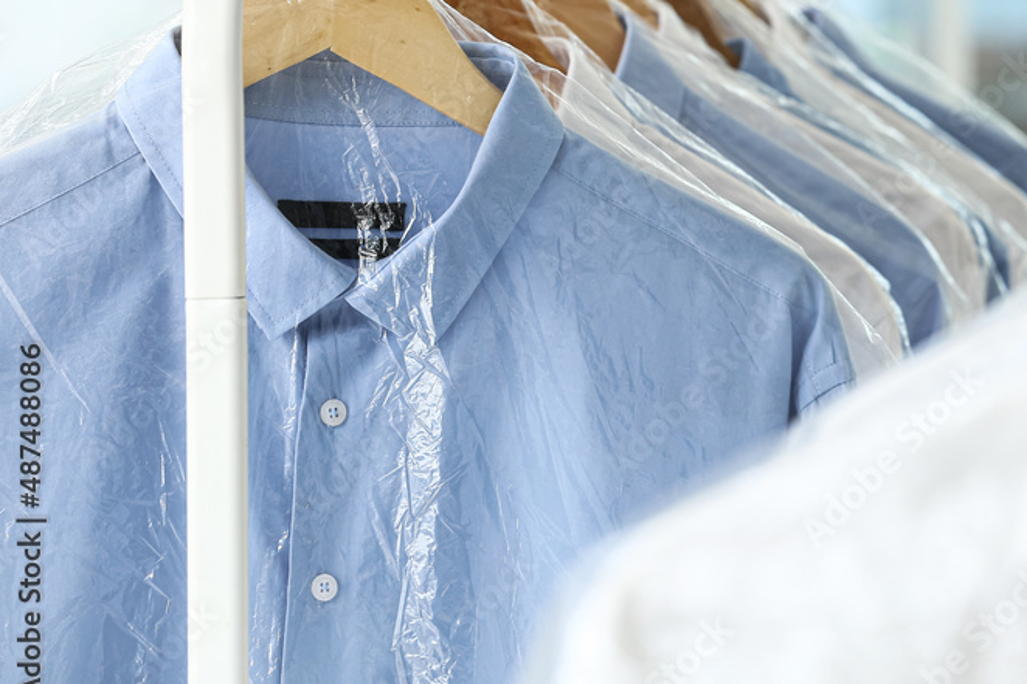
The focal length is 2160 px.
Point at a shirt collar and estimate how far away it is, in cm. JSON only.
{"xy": [424, 253], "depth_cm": 105.1}
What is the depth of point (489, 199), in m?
1.06
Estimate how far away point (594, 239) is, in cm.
108.9
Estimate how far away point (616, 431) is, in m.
1.08
